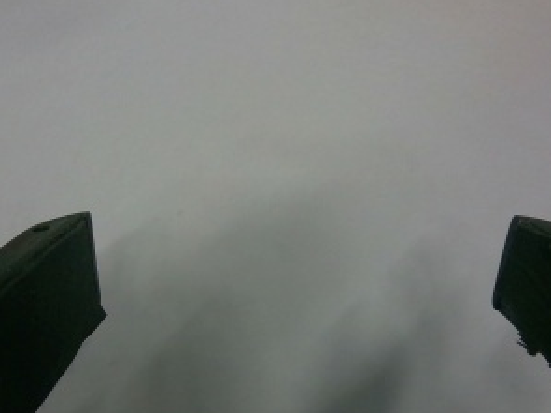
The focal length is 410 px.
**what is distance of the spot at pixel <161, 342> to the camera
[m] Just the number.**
0.117

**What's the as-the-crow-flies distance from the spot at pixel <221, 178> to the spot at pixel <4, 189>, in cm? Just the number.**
7.7

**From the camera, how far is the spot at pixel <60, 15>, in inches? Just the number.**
7.6

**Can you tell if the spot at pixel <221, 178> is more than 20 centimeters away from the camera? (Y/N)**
N.

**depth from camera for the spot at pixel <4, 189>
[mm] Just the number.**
140

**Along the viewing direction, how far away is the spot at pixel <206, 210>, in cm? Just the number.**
14.2

